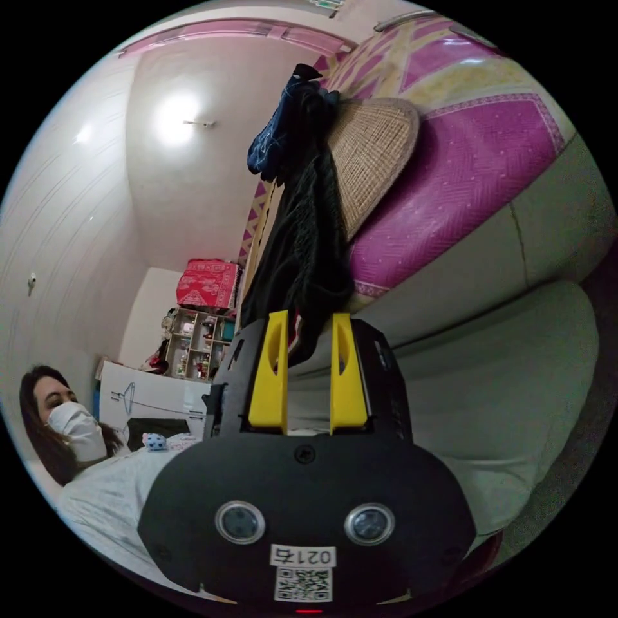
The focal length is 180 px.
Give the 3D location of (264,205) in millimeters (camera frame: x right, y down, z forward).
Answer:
(-575, -1326, 1951)

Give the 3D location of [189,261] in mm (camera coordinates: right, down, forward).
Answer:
(-2206, -948, 2796)

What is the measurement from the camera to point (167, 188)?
5.148 feet

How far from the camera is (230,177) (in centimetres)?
164.2

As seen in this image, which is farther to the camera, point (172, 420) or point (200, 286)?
point (200, 286)

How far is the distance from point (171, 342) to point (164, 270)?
154.7 cm

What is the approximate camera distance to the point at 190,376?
2444mm

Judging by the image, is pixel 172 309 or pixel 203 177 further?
pixel 172 309

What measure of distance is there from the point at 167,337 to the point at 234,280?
1.465 metres

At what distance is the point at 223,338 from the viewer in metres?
2.823

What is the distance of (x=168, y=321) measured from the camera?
244.2 cm

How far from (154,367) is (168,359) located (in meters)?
0.321

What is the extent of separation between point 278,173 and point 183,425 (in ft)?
9.098

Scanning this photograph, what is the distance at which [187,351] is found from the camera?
98.56 inches

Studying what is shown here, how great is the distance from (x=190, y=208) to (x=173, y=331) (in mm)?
1895

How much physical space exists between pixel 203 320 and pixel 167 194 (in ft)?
6.709

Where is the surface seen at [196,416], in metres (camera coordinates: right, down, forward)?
(-1.522, 1.350, 1.899)

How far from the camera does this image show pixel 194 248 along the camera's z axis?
8.457 ft

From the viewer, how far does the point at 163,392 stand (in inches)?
70.21

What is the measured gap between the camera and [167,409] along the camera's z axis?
5.711 feet

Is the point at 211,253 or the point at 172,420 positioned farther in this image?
the point at 211,253
